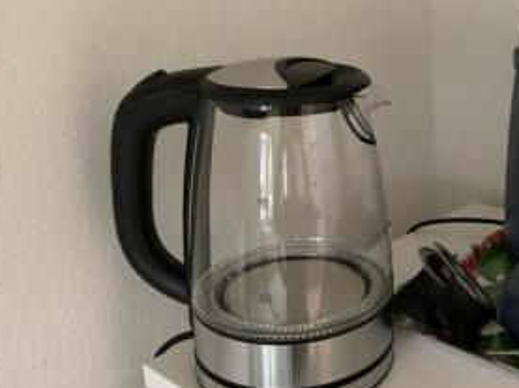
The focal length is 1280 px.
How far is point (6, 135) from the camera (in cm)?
99.9
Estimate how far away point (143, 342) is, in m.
1.123
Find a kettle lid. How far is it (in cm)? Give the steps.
Pixel: (283, 83)
Opposite edges: (201, 85), (370, 79)
Size in pixels = √((370 - 201)² + (85 - 79)²) = 169 px
Physical size ≈ 12.4 cm
Distance from the camera = focal length × physical size / size in pixels = 1280 × 12.4 / 169 = 93.9 cm
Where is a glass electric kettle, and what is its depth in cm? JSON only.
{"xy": [266, 227], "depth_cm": 103.9}
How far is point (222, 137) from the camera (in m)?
1.008
